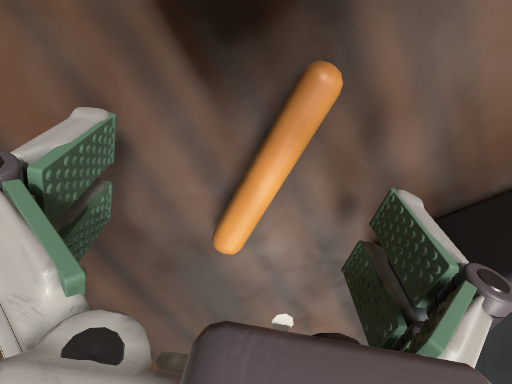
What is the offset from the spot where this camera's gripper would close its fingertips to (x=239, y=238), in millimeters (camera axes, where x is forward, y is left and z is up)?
(26, 4, -19)

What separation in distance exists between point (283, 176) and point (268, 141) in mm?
18

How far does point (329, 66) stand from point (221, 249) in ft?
0.339

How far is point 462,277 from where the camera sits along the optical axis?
9.3 cm

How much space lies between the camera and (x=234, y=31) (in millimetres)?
129

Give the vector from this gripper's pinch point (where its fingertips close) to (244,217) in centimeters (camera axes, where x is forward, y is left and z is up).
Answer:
(1.9, 0.2, -0.8)

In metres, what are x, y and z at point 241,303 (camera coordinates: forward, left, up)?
(0.213, 0.010, -0.077)

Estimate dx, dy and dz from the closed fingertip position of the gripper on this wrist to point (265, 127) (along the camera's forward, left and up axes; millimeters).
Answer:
(14, -9, 36)

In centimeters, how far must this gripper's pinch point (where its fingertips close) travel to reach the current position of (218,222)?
4.7

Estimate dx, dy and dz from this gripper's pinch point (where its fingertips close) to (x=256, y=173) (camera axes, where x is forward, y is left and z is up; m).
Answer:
(0.010, -0.004, 0.014)

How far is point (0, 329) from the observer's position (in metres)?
0.076

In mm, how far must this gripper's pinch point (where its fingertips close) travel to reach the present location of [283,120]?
39

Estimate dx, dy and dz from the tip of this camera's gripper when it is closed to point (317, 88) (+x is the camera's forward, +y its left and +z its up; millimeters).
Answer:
(-11, -29, 46)

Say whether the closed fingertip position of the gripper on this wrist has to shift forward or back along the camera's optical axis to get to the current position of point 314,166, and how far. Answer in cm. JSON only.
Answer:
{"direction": "forward", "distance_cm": 2.5}

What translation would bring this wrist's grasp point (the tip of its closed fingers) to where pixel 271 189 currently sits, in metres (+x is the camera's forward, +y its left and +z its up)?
(0.012, -0.012, 0.006)

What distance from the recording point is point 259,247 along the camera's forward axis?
18.8 centimetres

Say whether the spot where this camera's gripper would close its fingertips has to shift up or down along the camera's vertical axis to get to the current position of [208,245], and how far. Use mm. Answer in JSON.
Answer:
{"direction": "down", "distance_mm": 27}

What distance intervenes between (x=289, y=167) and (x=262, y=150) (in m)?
0.015

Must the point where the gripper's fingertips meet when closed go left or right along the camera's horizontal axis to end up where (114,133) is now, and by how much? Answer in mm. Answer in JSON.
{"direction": "left", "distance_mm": 49}

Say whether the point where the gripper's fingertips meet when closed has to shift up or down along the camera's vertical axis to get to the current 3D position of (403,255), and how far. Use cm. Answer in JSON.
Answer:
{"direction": "down", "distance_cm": 1.8}
